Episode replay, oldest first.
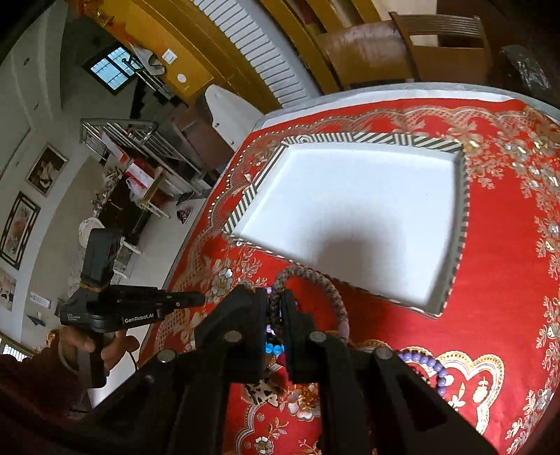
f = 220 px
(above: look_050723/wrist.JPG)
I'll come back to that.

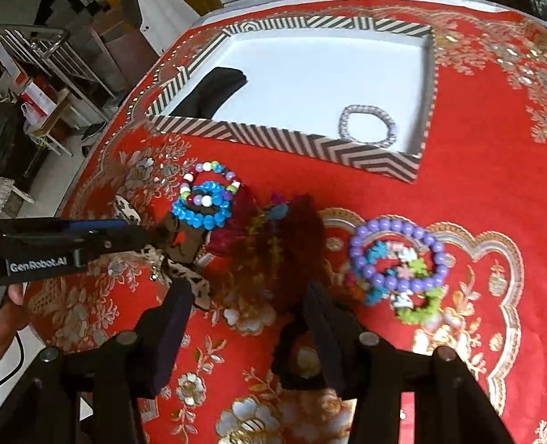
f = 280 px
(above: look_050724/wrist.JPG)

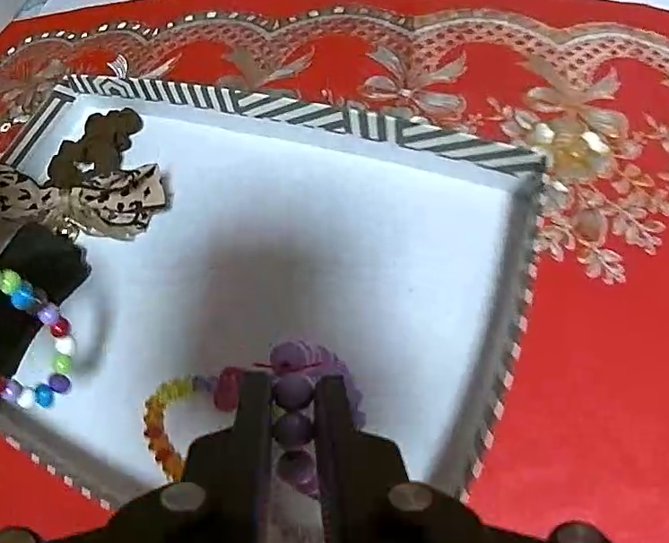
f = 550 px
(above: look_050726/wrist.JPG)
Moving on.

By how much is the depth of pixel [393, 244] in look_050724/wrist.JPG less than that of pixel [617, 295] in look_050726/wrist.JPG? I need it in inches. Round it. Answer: 3 inches
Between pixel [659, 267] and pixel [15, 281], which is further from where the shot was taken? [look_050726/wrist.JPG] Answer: Pixel [659, 267]
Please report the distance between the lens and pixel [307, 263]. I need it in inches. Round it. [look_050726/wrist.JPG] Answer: ~11 inches
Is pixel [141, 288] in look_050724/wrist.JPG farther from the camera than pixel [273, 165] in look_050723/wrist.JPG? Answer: No
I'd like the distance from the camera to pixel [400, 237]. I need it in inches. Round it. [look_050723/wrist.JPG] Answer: ~8 inches
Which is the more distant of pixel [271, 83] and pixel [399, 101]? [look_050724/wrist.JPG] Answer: Pixel [271, 83]
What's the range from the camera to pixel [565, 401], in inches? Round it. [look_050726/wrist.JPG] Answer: ~9 inches
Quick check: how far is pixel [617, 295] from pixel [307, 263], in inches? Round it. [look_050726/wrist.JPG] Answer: ~6 inches
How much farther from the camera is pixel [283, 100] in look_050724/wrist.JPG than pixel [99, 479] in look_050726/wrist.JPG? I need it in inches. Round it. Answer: 2 inches
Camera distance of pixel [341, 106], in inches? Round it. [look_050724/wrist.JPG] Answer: ~10 inches
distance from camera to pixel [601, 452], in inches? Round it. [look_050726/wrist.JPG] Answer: ~9 inches
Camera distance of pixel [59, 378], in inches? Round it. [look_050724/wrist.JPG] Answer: ~2 inches
